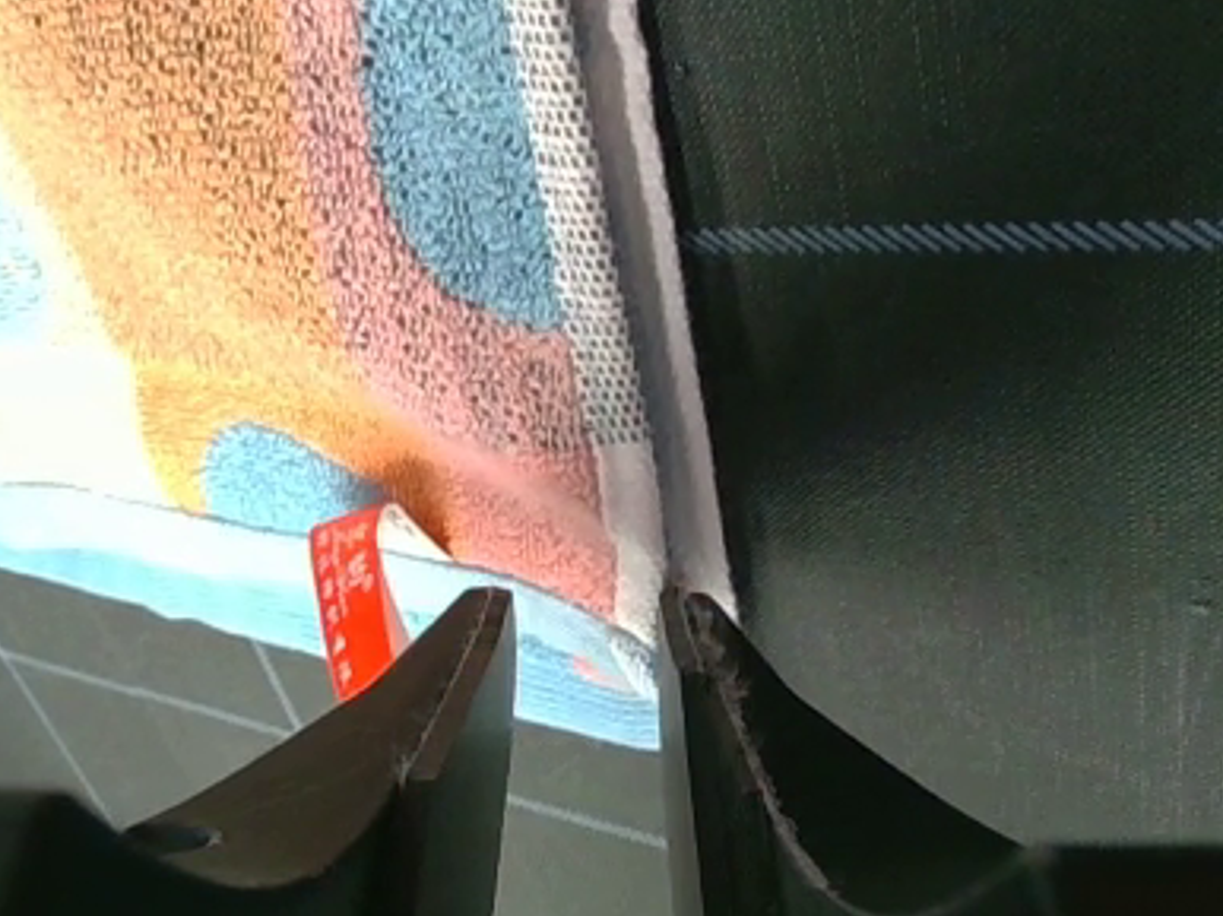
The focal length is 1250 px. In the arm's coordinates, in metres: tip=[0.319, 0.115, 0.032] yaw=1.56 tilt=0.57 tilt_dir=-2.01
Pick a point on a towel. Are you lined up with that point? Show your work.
Towel: pixel (96, 194)
Where the gripper would land: (625, 569)
Gap right in the image: about -0.082 m
Gap up in the image: about 0.033 m
Image right, in the arm's axes = (cos(yaw), sin(yaw)) = (cos(1.56), sin(1.56)) = (0.011, 1.000)
Image up, in the arm's axes = (-sin(yaw), cos(yaw)) = (-1.000, 0.011)
Move = gap right * image right + gap up * image up = -0.082 * (0.011, 1.000) + 0.033 * (-1.000, 0.011) = (-0.034, -0.082) m
Target = tip + move = (0.319, 0.115) + (-0.034, -0.082) = (0.285, 0.033) m
Distance to move = sqrt((-0.034)^2 + (-0.082)^2) = 0.089 m
Lined up (within 0.02 m)? 0.089 >= 0.02, so no
